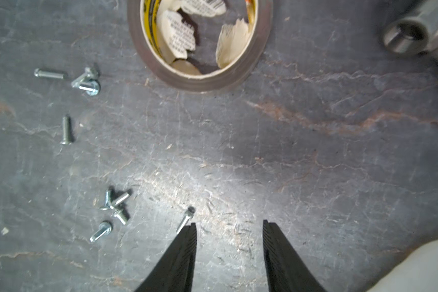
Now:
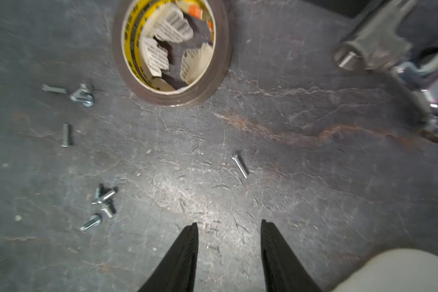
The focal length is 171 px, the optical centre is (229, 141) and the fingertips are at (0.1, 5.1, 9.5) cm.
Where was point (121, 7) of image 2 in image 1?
out of view
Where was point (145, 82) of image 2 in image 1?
[168, 64]
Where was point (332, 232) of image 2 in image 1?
[373, 226]
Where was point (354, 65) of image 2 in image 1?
[408, 47]
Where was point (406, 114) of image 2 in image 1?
out of view
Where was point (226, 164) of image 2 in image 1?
[259, 158]
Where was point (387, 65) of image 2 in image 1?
out of view
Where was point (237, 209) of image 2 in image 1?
[271, 207]
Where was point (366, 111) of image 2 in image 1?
[412, 97]
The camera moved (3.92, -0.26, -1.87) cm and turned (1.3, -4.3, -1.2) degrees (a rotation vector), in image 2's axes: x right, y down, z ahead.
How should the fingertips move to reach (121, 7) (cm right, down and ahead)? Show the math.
Same point in image 1: out of view, so can't triangulate
Estimated depth ≈ 14.4 cm
Right of the camera ≈ -9.1 cm
Down from the camera ≈ -10.5 cm
Offset = (right, down, depth) − fingertips = (-9.1, -10.5, 14.4) − (0.1, 5.1, 9.5) = (-9.2, -15.6, 4.9) cm
Between the fingers? no
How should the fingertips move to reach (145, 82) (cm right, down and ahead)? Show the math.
Same point in image 1: (168, 64)
Lens distortion: small
Corrected for the turn = (168, 64) rotated by (-1.3, 4.3, 1.2) degrees = (184, 69)
Parallax in x = 184 − 145 = 39 px
Pixels from centre = 184 − 229 = -45 px
Depth = (focal length × move right − pixels from centre × move ahead) / parallax = (171 × 3.92 − (-45) × (-1.87)) / 39 = (670.32 − 84.15) / 39 = 586.17 / 39 = 15.0 cm
Right of the camera ≈ -7.4 cm
Down from the camera ≈ -4.8 cm
Offset = (right, down, depth) − fingertips = (-7.4, -4.8, 15.0) − (0.1, 5.1, 9.5) = (-7.5, -9.9, 5.5) cm
Between the fingers? no
